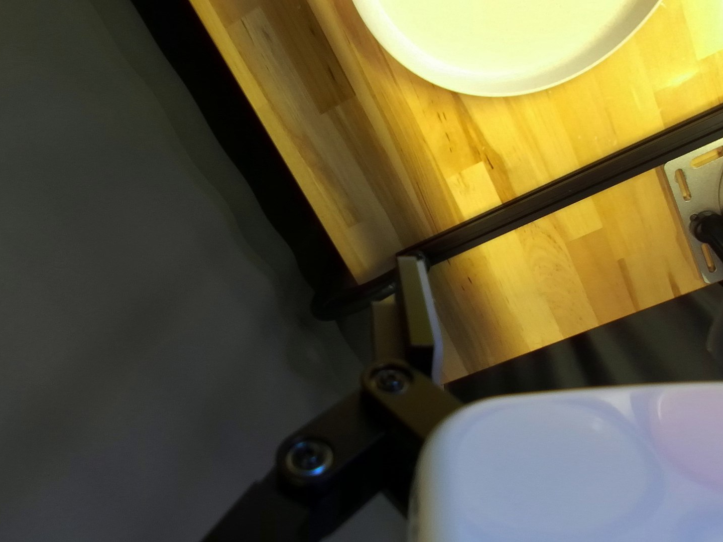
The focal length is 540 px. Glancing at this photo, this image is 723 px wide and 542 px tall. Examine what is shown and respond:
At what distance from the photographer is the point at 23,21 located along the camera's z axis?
1.320ft

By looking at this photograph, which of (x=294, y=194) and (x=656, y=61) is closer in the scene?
(x=656, y=61)

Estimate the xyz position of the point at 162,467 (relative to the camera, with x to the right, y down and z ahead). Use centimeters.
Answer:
(-13.1, 13.0, 34.6)

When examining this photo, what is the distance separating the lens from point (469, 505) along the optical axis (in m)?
0.064

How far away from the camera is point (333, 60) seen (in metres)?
0.441

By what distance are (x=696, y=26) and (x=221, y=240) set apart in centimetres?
43.6

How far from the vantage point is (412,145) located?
1.524ft

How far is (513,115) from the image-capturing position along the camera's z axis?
450 millimetres

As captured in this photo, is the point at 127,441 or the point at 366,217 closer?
the point at 127,441

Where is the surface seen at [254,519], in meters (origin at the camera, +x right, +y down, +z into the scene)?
(-0.017, 0.040, 0.084)

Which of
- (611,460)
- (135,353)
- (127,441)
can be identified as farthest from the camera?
(135,353)

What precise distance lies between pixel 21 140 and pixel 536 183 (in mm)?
398

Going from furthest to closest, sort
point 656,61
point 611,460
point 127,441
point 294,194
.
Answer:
point 294,194, point 656,61, point 127,441, point 611,460

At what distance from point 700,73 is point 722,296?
20.2 cm

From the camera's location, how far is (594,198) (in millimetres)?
473

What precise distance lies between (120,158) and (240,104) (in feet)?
0.373

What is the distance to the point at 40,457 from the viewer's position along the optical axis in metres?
0.278

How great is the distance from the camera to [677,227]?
1.568 ft

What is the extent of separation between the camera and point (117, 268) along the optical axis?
1.259ft

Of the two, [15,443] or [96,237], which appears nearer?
[15,443]

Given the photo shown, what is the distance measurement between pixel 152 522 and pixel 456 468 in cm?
31.7

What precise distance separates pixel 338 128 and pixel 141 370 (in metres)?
0.253

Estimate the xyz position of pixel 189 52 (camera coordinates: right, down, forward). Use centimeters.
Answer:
(-17.7, -22.4, 55.0)
